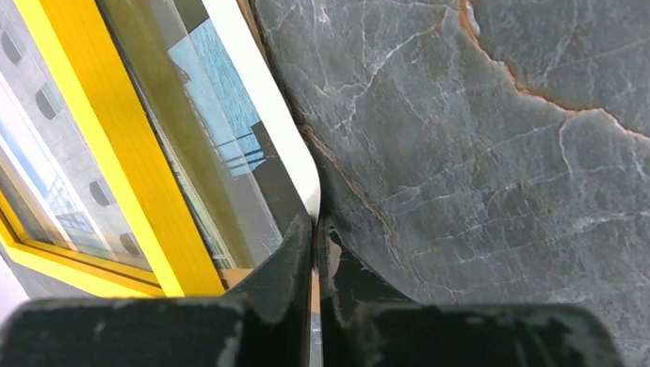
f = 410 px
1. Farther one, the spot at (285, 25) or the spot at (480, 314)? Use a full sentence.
Ranking the spot at (285, 25) and the spot at (480, 314) by depth, the farther comes out as the spot at (285, 25).
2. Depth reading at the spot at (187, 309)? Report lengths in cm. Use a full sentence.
The range from the camera to the spot at (187, 309) is 3.4 centimetres.
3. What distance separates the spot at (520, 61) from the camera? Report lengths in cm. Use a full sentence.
Judging by eye, the spot at (520, 61) is 9.1 centimetres from the camera.
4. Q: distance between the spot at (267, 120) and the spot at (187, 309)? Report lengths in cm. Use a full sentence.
distance from the spot at (267, 120) to the spot at (187, 309) is roughly 11.0 centimetres
